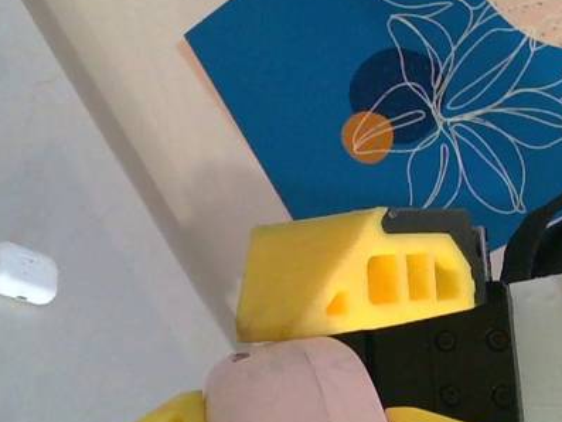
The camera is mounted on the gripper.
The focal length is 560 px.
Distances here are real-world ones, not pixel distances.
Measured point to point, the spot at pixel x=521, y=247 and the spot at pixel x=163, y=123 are 23.0 in apart.
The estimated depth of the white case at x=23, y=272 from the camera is 17.6 in.
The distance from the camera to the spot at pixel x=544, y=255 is 8.8 in.
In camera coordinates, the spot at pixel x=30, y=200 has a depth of 20.7 in.
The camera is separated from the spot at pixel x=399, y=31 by 24.9 in.
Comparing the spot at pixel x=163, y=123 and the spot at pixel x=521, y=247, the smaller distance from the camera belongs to the spot at pixel x=521, y=247.
